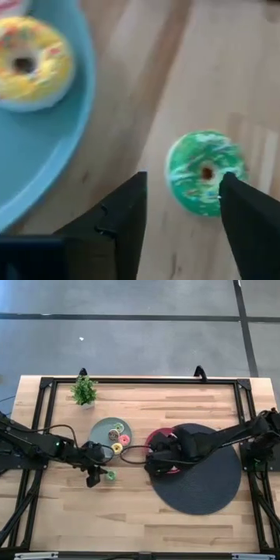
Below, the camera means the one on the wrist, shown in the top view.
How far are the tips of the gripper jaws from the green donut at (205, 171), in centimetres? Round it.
3 cm
